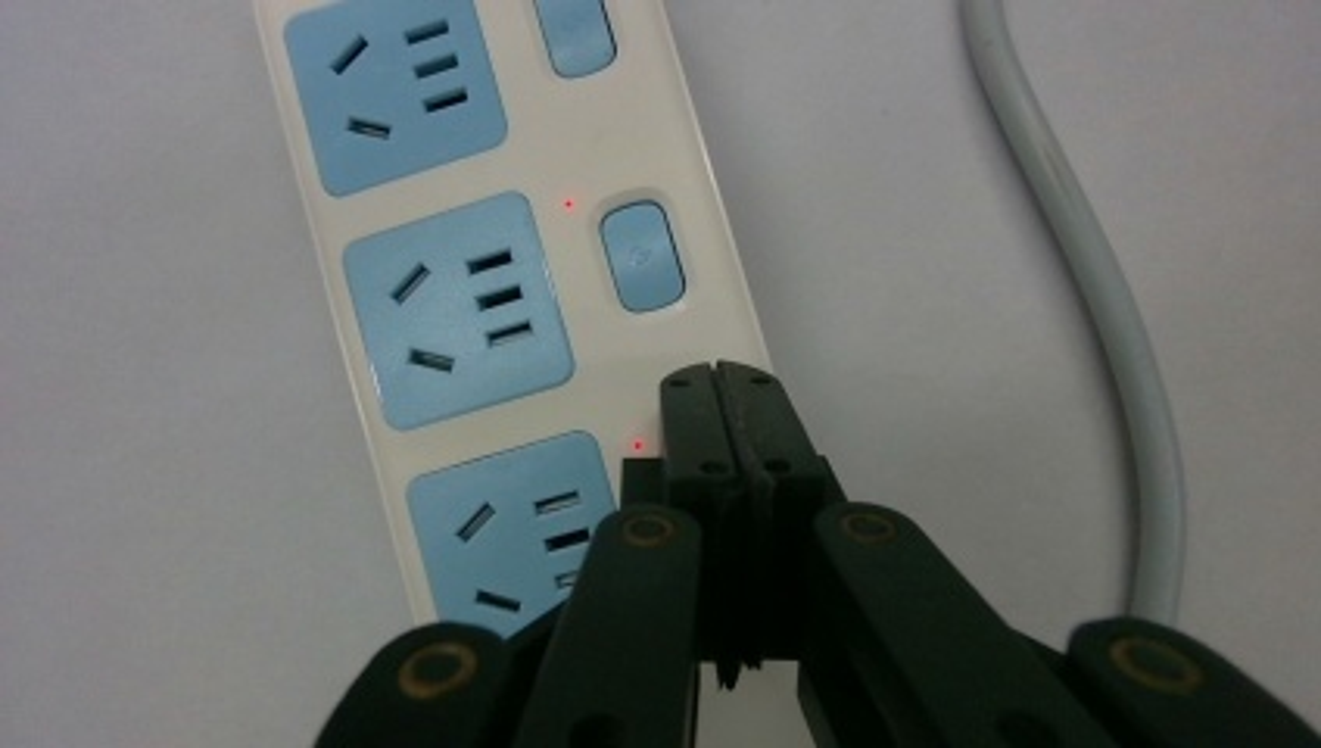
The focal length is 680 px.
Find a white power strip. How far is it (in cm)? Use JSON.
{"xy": [534, 272], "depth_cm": 11.6}
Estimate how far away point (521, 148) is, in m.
0.117
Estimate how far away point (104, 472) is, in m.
0.151
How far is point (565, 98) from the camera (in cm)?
11.6
